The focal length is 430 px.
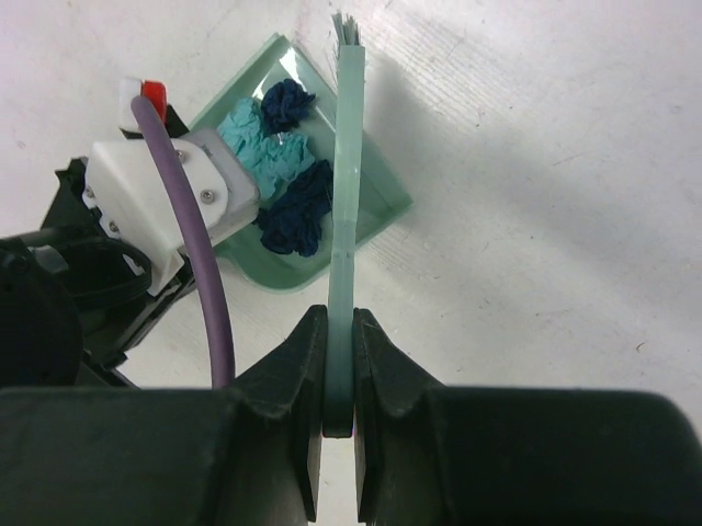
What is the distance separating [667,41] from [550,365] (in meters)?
0.205

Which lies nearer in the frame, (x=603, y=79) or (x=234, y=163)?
(x=234, y=163)

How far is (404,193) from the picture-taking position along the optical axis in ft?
0.962

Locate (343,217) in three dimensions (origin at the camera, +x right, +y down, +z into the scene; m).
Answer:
(-0.002, -0.015, 0.146)

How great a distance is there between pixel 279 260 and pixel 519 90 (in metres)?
0.201

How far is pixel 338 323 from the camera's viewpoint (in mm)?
129

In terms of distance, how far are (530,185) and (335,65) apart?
14.9cm

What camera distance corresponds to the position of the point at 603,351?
0.930 ft

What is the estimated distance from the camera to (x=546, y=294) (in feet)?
0.932

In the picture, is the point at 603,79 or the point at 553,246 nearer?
the point at 603,79

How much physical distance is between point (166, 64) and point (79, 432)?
0.347 meters

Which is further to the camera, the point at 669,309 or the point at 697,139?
the point at 669,309

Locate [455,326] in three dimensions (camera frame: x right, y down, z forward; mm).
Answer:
(76, 46, 308)

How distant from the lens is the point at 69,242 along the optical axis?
0.640 feet

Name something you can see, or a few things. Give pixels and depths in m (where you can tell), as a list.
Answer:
- purple cable (181, 186)
- dustpan (378, 208): 0.301 m
- mint-green brush (349, 163): 0.152 m

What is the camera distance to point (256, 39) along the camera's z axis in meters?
0.294

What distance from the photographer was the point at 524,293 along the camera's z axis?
288 mm

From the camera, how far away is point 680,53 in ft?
0.757
